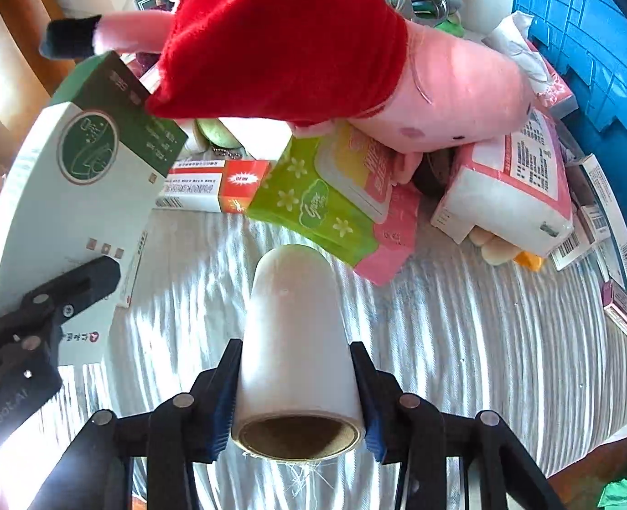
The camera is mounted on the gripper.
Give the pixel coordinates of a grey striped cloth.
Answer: [453, 332]
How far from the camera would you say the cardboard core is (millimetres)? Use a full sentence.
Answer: The camera is separated from the cardboard core by 88 mm.
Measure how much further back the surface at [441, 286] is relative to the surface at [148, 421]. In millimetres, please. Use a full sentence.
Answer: The distance from the camera to the surface at [441, 286] exceeds that to the surface at [148, 421] by 98 mm.
